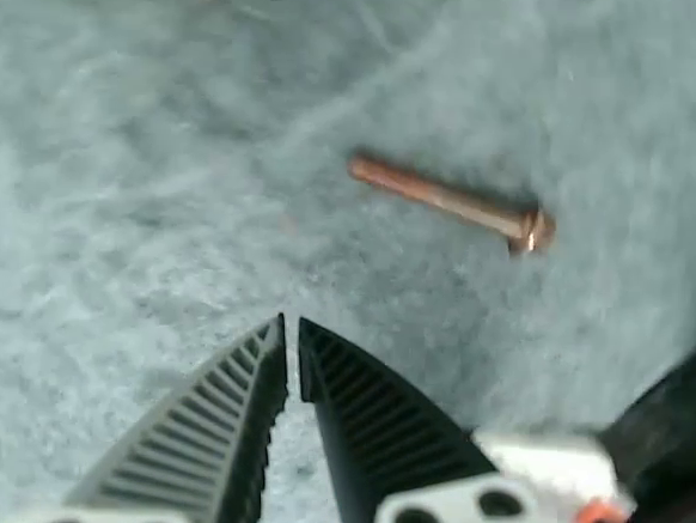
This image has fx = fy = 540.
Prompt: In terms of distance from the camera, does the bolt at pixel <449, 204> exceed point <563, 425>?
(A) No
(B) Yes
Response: (A) No

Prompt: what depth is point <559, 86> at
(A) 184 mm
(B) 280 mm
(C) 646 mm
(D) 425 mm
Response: (A) 184 mm

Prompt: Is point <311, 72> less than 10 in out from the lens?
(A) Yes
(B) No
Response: (A) Yes

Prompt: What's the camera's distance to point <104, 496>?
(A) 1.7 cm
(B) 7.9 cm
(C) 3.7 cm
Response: (B) 7.9 cm

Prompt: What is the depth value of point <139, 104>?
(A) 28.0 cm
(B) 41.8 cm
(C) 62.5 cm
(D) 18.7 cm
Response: (D) 18.7 cm

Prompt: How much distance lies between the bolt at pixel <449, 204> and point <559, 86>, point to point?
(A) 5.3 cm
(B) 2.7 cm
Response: (A) 5.3 cm

